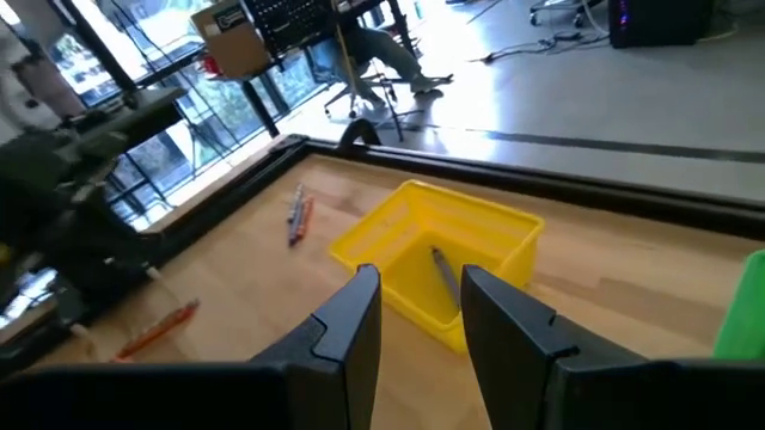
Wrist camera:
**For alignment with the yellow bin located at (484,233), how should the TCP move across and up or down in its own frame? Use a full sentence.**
The sideways and vertical offset from the gripper's axis to the yellow bin located at (484,233) is 7.1cm to the right and 7.7cm down.

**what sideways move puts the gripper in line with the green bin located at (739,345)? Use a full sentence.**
Laterally, the green bin located at (739,345) lies away from the gripper tips by 15.4cm to the right.

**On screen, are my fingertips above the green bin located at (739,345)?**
Yes.

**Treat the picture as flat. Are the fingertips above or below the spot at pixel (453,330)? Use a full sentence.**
In the picture, the fingertips are above the spot at pixel (453,330).

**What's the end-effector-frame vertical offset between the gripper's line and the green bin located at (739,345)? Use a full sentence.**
Looking through the wrist camera, the vertical separation between the gripper's forward line and the green bin located at (739,345) is 6.6cm down.

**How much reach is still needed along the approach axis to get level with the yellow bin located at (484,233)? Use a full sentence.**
Along the gripper's pointing direction, the yellow bin located at (484,233) lies ahead of the fingertips by 21.2cm.

